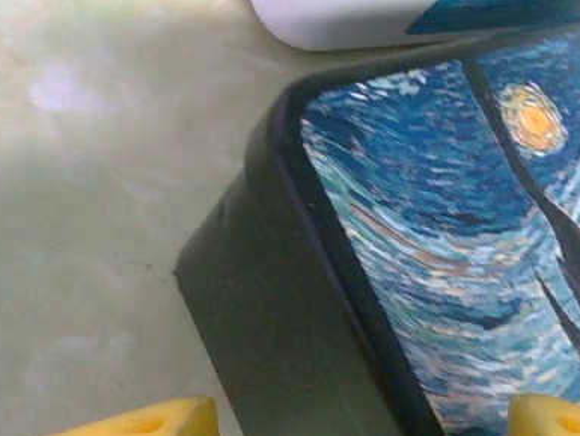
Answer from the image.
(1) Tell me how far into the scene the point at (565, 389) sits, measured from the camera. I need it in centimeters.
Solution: Close to 9.9 centimeters.
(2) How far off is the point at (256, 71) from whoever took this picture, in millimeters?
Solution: Depth: 202 millimeters.
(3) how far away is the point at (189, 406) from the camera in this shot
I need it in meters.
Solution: It's 0.087 meters away.
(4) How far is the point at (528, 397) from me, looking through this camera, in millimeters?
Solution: 84 millimeters from the camera.
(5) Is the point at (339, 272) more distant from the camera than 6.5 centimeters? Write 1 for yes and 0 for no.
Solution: 1
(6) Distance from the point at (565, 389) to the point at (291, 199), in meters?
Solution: Roughly 0.058 meters in a straight line.
